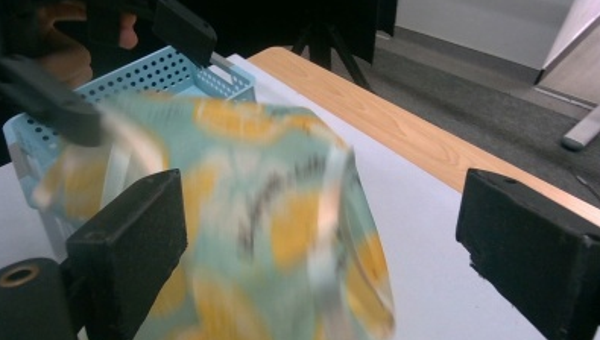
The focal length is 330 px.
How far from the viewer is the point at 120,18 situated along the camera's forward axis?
0.18 meters

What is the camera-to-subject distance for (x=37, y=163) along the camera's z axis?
423 mm

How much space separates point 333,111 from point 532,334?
1.221ft

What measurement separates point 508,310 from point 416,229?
10.4 cm

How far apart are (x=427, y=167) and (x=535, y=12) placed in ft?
4.38

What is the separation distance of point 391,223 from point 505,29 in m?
1.50

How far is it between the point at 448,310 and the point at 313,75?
450mm

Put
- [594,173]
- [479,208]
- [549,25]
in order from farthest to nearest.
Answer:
[549,25], [594,173], [479,208]

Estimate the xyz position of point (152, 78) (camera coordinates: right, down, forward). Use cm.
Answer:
(-24.7, -15.4, 54.3)

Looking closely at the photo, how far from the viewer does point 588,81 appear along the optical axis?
145.0 centimetres

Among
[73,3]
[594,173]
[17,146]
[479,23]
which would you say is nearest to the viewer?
[73,3]

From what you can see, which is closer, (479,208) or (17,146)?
(479,208)

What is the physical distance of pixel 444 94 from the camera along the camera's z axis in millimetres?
1507

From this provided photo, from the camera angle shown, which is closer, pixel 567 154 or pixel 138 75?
pixel 138 75

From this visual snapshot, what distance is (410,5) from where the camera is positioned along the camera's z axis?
1.70m

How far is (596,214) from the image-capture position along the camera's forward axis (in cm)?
37.1

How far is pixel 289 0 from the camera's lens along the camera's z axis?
1.51 m

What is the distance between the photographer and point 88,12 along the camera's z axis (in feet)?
0.58

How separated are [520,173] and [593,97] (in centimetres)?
136.9

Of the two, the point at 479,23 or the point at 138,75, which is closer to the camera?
the point at 138,75

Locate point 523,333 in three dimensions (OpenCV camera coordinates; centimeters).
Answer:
(19.0, 13.9, 28.6)

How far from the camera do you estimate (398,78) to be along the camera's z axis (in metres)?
1.62

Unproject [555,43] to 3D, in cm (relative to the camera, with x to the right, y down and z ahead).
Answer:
(103.9, -51.7, 135.8)
